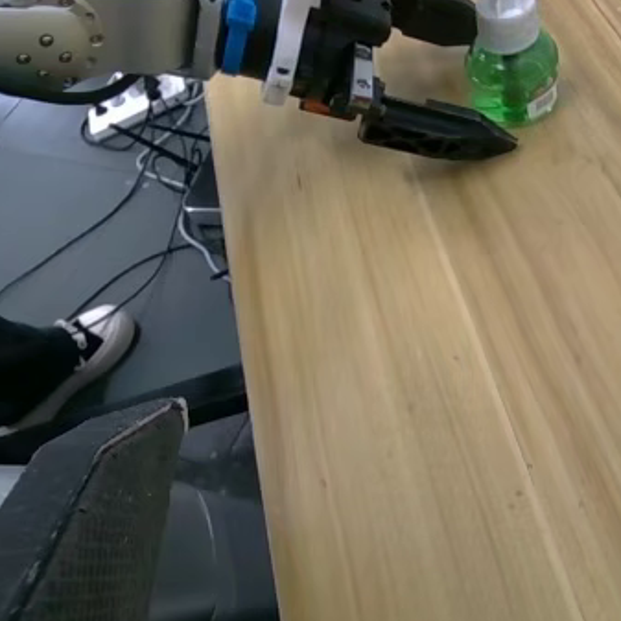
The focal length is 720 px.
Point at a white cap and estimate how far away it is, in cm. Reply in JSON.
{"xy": [509, 21], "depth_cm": 33.0}
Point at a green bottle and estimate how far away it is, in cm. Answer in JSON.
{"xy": [513, 61], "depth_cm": 34.4}
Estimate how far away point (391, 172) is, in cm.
36.1
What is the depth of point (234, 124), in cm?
41.1
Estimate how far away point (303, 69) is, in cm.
32.5
